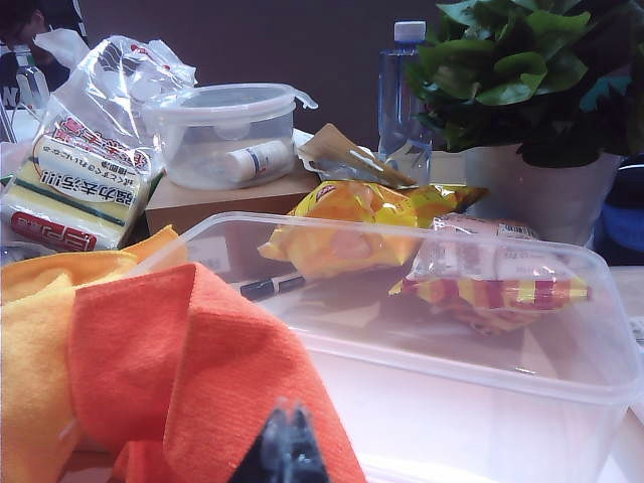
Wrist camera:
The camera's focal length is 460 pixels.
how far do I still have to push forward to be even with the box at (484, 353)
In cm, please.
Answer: About 19.6 centimetres
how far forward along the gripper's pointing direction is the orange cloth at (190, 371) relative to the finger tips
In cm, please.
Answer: About 6.0 centimetres
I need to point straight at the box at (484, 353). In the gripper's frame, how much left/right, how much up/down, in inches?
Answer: Right: 4.9 inches, then down: 7.0 inches
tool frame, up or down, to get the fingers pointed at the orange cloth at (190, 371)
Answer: Down
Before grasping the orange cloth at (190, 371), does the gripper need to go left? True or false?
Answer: True
